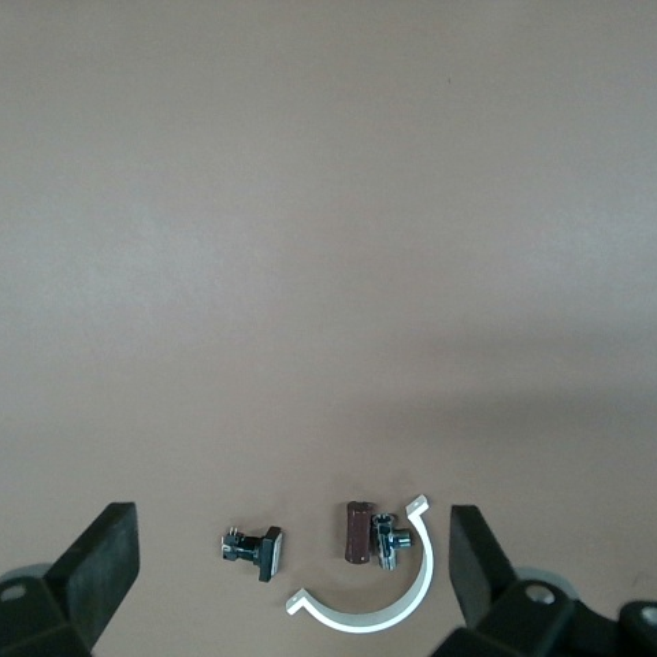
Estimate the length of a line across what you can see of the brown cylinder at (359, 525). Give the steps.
Actual size: about 6.5 cm
Opposite edges: (358, 563), (360, 503)
Apparent size = sqrt((360 - 358)^2 + (563 - 503)^2) = 60 px
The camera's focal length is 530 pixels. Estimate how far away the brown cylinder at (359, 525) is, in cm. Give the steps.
Depth = focal length * actual size / apparent size = 530 * 6.5 / 60 = 57.4 cm
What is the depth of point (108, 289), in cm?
58.2
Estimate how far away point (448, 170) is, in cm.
57.6
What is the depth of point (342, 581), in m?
0.606
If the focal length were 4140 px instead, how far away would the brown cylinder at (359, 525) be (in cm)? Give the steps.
Depth = focal length * actual size / apparent size = 4140 * 6.5 / 60 = 448.5 cm
